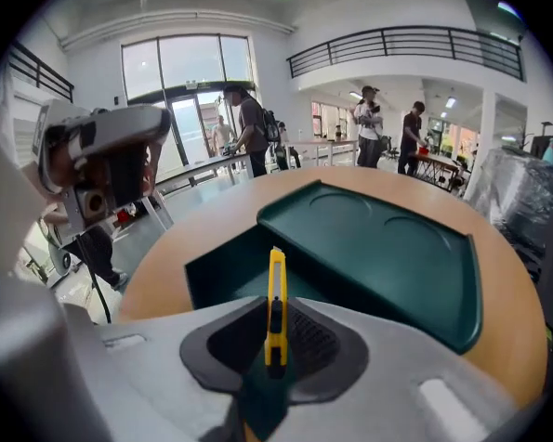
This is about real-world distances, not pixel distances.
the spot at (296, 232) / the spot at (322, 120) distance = 6.21 m
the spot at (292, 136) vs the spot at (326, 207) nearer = The spot at (326, 207)
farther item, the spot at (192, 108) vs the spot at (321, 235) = The spot at (192, 108)
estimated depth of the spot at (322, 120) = 4.63 m
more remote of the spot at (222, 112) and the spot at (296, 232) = The spot at (222, 112)
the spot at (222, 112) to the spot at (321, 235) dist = 4.61 m
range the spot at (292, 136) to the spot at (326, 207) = 5.06 m
